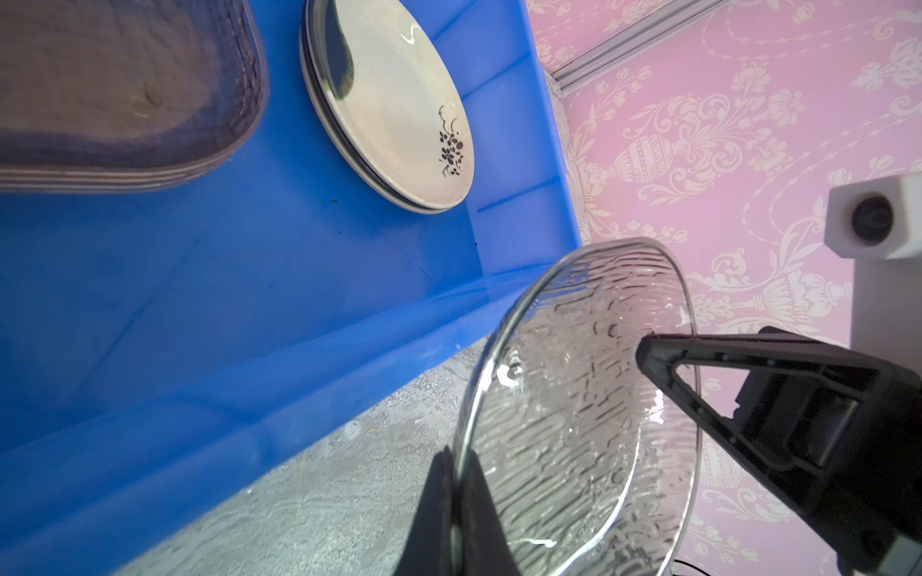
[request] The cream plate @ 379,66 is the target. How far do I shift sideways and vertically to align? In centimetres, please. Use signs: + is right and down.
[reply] -5.2, -11.3
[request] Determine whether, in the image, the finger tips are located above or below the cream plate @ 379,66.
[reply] below
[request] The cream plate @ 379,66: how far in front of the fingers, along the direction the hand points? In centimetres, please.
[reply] 20.7
